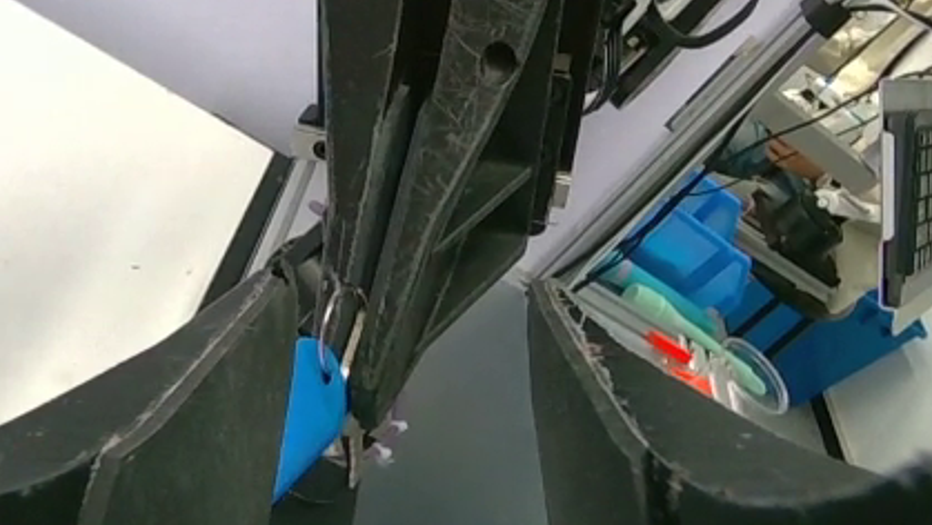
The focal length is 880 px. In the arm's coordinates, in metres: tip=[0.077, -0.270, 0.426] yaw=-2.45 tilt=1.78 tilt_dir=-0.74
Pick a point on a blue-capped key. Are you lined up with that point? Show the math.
Blue-capped key: pixel (319, 390)
Where the gripper would land if lowered vertically: (319, 389)
Gap right in the picture ≈ 0.001 m
Gap up in the picture ≈ 0.001 m
Picture right, in the arm's axes = (cos(yaw), sin(yaw)) = (cos(-2.45), sin(-2.45)) = (-0.770, -0.638)
Picture up, in the arm's axes = (-sin(yaw), cos(yaw)) = (0.638, -0.770)
Move = gap right × picture right + gap up × picture up = 0.001 × (-0.770, -0.638) + 0.001 × (0.638, -0.770) = (0.000, -0.001) m
Target = tip + move = (0.077, -0.270) + (0.000, -0.001) = (0.077, -0.271) m
Distance to move = √(0.000² + (-0.001)²) = 0.001 m
Lined up (within 0.02 m)? 0.001 < 0.02, so yes
